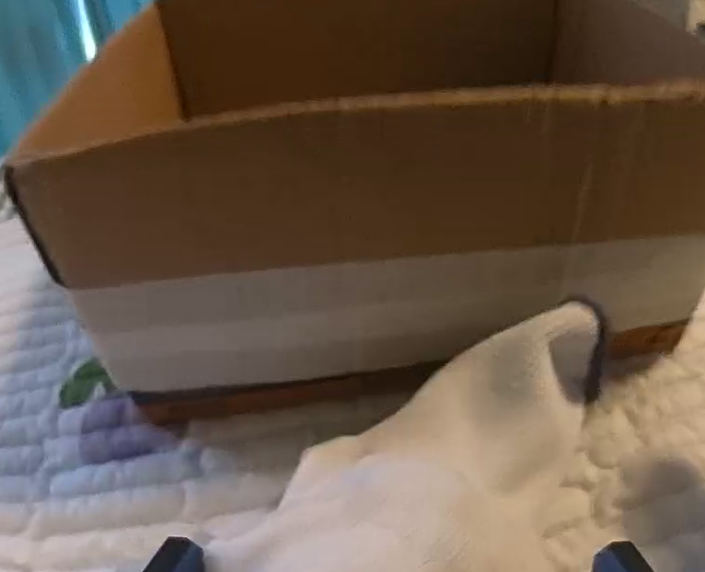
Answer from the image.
Question: Estimate depth: the surface at [403, 337]. Answer in a sentence.
Answer: The camera sees the surface at [403, 337] at a depth of 16.6 cm.

Question: Looking at this photo, what's the depth of the white sock at [401, 561]? Answer in a sentence.
Answer: The distance between the camera and the white sock at [401, 561] comes out to 9.2 cm.

Question: What's the depth to the surface at [555, 252]? Answer in a sentence.
Answer: The scene depth at the surface at [555, 252] is 15.0 cm.

Question: What is the distance between the camera and the open cardboard box at [384, 182]? Answer in a sentence.
Answer: The open cardboard box at [384, 182] is at a depth of 13.2 cm.

Question: Compute the depth of the surface at [519, 54] in camera coordinates. Answer in a sentence.
Answer: The camera sees the surface at [519, 54] at a depth of 29.0 cm.

